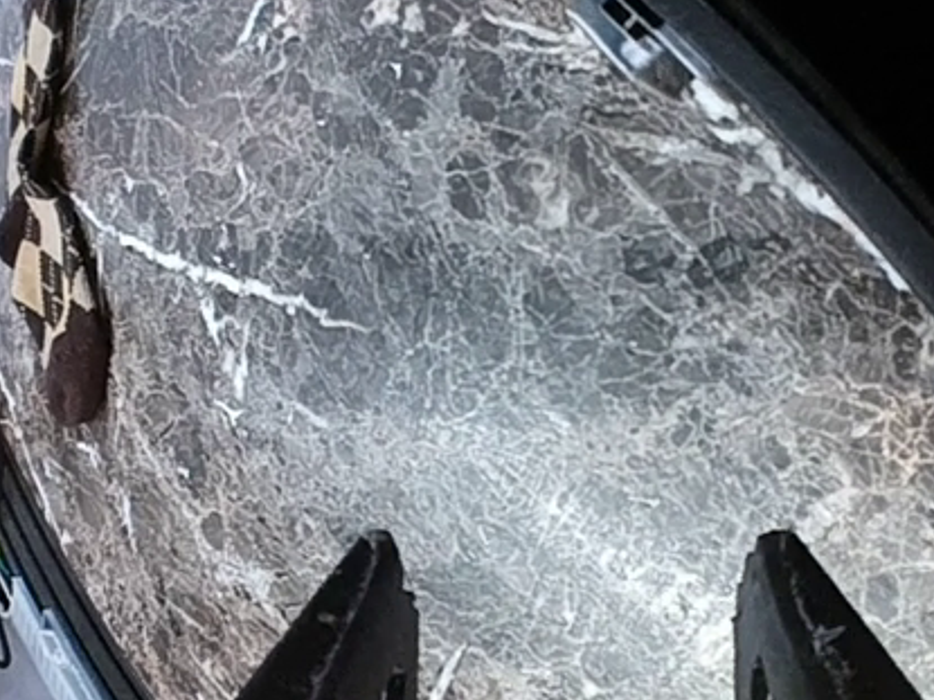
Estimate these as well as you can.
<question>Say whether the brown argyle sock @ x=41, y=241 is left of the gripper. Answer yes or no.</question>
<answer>Yes.</answer>
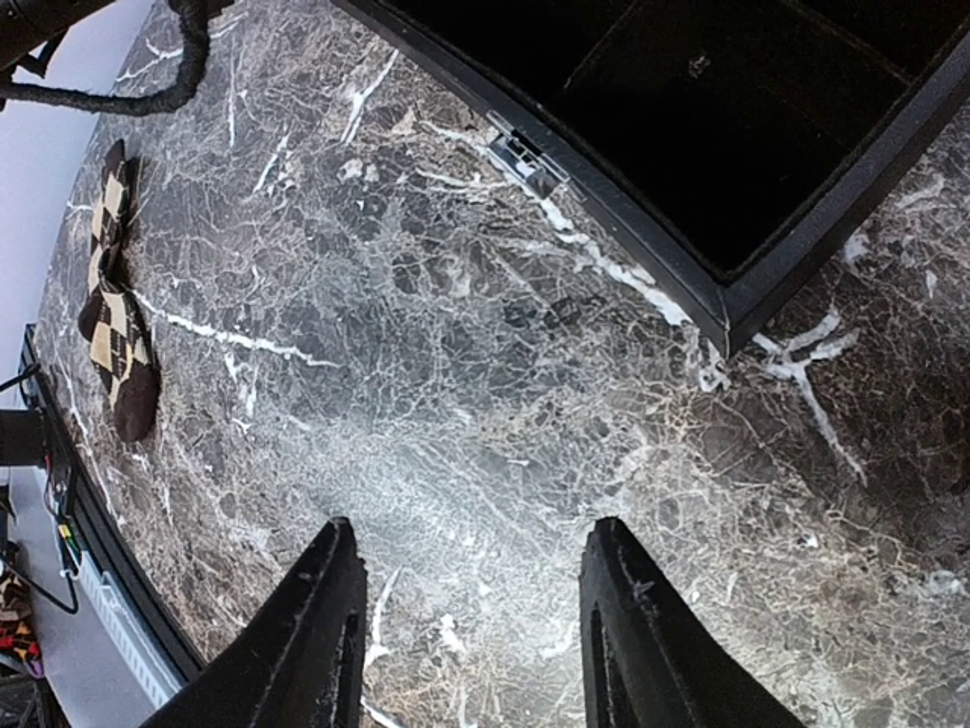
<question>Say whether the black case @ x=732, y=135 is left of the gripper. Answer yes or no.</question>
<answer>No.</answer>
